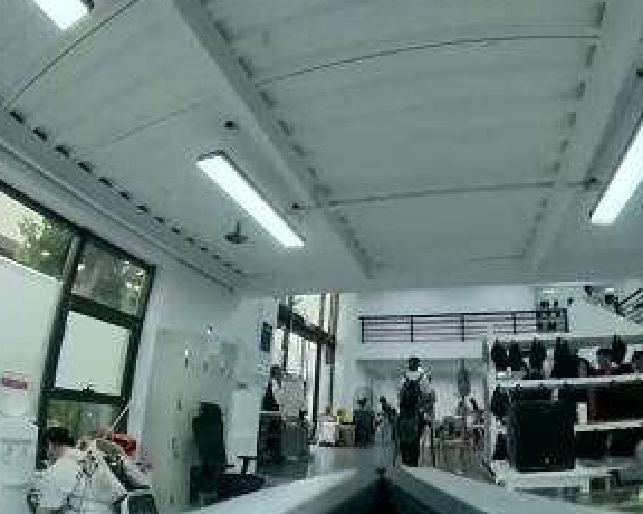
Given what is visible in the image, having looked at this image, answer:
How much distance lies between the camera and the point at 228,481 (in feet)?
8.604

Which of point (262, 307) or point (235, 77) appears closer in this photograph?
point (235, 77)

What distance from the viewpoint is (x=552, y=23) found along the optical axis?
3.929 ft

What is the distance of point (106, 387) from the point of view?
2.875 meters

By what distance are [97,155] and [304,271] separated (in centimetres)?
252.5

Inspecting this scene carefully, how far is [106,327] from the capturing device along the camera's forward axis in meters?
3.014

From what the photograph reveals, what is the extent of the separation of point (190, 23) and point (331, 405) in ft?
17.023

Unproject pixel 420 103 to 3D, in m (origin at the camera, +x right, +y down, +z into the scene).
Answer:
(0.550, -0.894, 1.818)

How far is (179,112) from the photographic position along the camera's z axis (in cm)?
205.4

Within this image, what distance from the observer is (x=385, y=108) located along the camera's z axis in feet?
6.184

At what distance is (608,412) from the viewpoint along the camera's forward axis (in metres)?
2.140

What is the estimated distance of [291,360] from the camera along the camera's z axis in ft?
16.208

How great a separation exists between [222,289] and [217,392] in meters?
1.445

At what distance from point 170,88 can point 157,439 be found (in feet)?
9.305

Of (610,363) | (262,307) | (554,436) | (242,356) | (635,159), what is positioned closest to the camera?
(635,159)

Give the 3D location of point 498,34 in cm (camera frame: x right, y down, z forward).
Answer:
(80.4, -108.8, 133.6)

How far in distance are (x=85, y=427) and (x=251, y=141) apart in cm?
288.0

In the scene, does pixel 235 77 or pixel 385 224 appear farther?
pixel 385 224

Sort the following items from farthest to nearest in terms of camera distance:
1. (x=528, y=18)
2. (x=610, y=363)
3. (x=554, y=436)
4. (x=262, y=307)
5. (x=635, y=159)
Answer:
(x=262, y=307) > (x=610, y=363) > (x=554, y=436) > (x=635, y=159) > (x=528, y=18)

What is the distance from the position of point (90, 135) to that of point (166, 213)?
110.3 centimetres

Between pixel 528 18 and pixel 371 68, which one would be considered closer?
pixel 528 18

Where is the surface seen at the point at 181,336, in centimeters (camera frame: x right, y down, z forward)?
(-136.4, 74.4, 313.3)

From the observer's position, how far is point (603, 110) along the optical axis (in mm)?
1351
